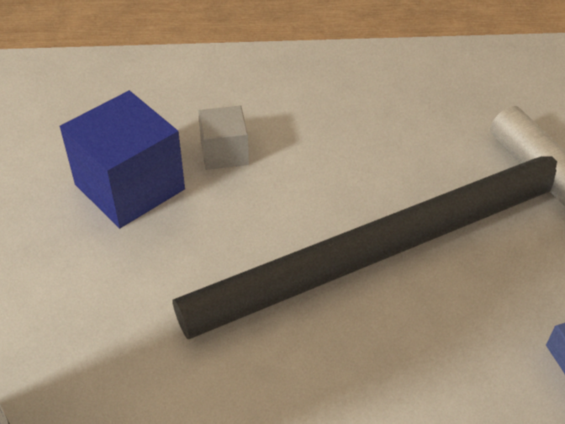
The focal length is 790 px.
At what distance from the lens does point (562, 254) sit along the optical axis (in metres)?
0.51

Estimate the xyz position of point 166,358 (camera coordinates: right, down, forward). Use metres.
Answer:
(-0.066, 0.083, 0.450)

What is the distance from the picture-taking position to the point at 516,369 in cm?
44.8

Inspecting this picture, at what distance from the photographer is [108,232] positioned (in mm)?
512

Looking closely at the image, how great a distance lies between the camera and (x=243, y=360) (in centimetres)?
45.0

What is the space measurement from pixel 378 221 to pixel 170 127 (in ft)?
0.47

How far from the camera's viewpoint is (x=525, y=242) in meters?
0.51

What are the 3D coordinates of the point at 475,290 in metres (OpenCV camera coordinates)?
(0.118, 0.048, 0.485)

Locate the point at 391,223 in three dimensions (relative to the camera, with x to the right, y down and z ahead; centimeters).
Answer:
(6.7, 0.7, 48.7)

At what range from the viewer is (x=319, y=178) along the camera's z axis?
54.7 cm

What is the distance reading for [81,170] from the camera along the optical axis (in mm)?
512

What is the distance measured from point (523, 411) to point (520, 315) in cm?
6.4

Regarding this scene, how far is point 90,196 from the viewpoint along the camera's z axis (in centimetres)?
52.7

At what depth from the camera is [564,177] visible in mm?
518
